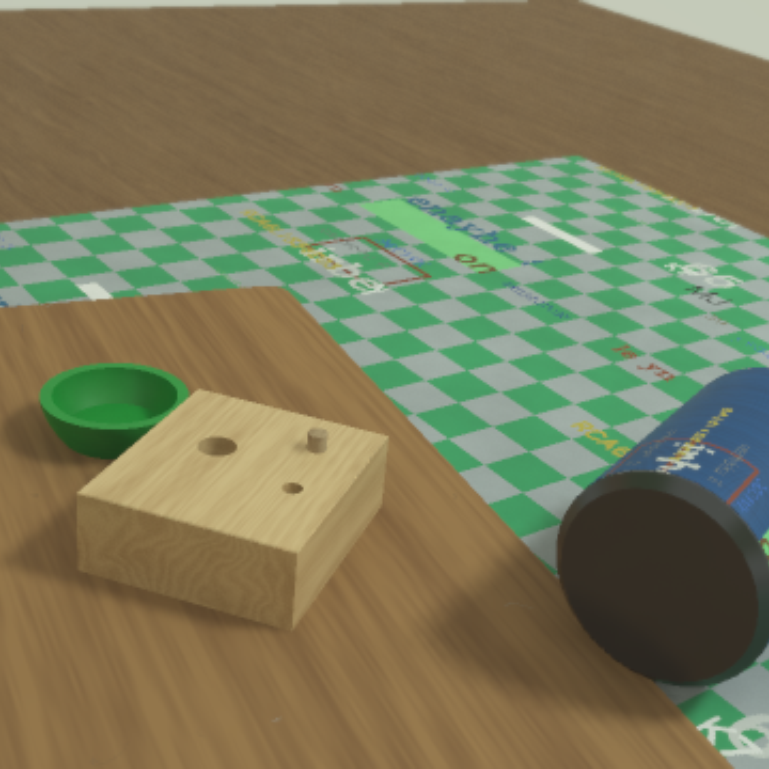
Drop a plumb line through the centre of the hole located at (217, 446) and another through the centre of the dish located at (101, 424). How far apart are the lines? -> 74 millimeters
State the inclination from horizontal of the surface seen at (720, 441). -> 1 deg
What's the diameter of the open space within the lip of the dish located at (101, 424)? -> 48 millimeters
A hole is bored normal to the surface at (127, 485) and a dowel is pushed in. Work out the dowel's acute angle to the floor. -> 90 deg
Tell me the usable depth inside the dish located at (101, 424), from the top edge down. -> 14 millimeters
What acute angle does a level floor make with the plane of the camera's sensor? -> 64 deg
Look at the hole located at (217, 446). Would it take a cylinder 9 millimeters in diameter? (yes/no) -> yes
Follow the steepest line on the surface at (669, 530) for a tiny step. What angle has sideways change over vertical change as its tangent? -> 0 deg
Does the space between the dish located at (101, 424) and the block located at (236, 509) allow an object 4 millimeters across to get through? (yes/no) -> yes
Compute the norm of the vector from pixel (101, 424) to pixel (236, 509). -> 94 millimeters
